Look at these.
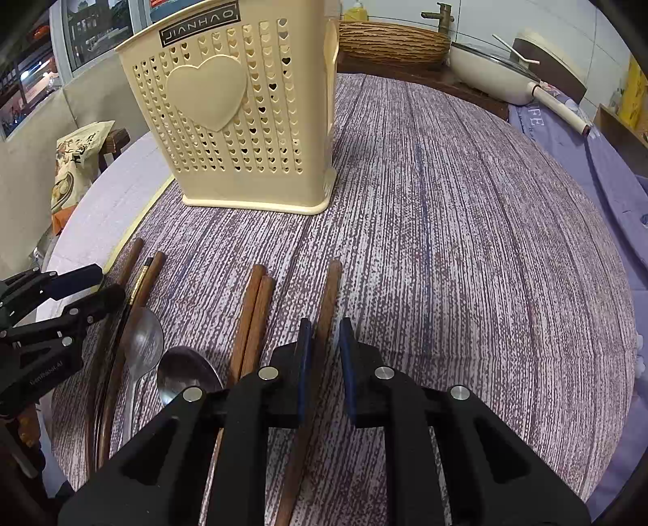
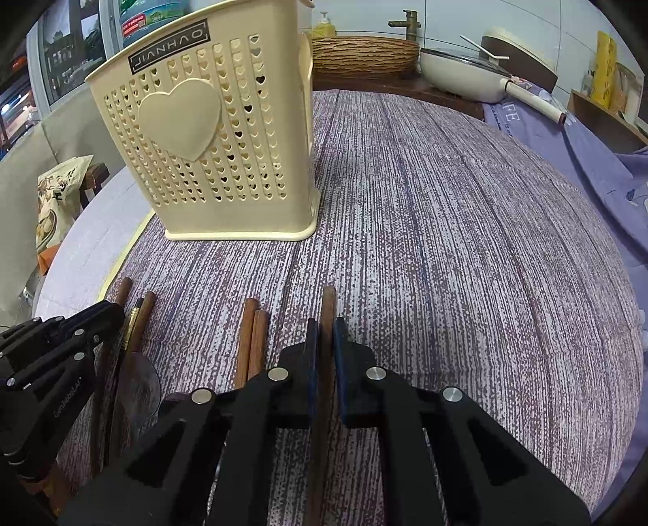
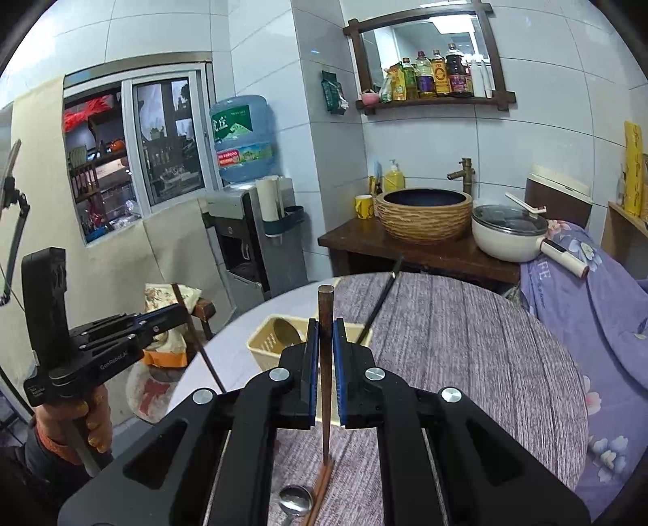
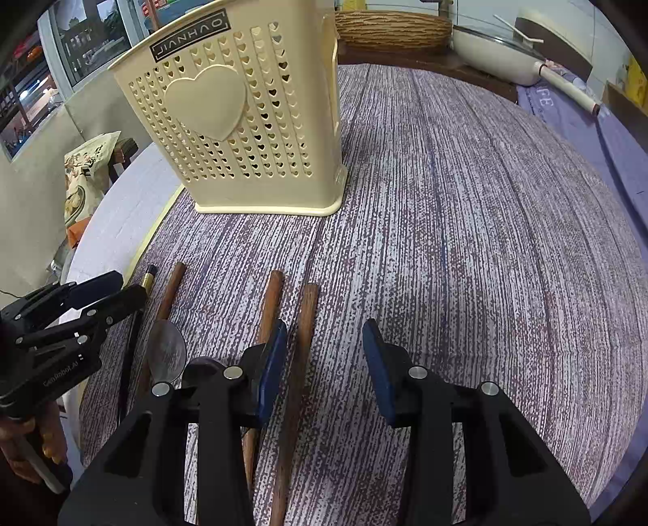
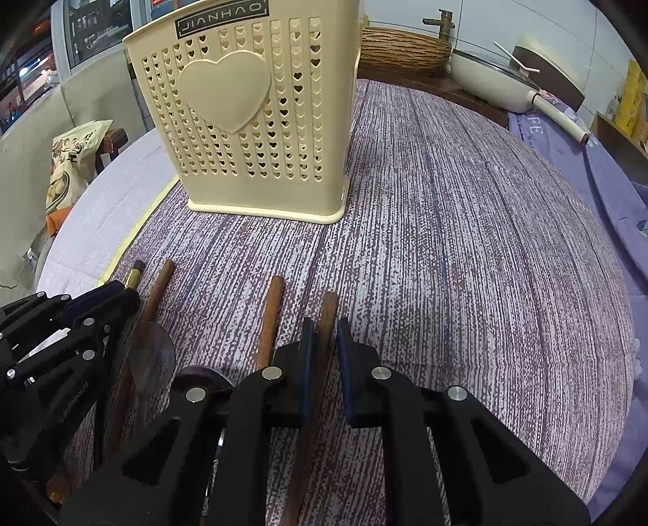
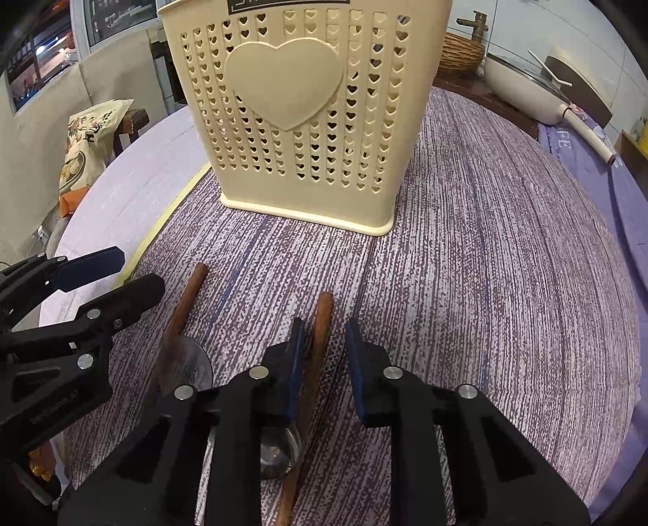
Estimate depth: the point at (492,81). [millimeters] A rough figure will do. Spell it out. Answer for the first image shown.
three hundred eighty-nine millimetres
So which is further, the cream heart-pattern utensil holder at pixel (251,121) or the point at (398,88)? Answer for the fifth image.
the point at (398,88)
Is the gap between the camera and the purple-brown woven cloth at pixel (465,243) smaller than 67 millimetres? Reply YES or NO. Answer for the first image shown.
NO
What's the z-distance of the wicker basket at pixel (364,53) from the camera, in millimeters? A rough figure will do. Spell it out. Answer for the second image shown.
five hundred two millimetres
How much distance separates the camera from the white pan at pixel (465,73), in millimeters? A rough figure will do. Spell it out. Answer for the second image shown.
four hundred eleven millimetres
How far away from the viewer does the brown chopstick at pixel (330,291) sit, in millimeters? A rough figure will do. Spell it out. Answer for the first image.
one hundred forty-three millimetres
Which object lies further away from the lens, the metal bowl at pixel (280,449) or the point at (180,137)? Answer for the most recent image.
the point at (180,137)
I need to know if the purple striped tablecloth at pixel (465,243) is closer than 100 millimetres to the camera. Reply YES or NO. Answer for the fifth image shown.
NO
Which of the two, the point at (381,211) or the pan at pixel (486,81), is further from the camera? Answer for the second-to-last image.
the pan at pixel (486,81)
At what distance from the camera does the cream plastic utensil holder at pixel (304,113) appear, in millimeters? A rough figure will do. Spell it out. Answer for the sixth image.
one hundred four millimetres
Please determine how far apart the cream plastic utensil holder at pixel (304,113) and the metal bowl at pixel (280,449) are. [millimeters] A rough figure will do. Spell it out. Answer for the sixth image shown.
one hundred fifty-five millimetres
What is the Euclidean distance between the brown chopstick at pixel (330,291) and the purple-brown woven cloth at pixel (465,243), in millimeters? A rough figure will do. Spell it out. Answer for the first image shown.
one hundred seven millimetres
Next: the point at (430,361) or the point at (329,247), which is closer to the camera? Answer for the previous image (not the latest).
the point at (430,361)
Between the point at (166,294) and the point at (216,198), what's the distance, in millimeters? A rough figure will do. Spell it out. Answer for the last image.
ninety millimetres
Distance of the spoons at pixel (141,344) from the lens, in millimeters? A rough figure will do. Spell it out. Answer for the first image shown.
one hundred sixteen millimetres
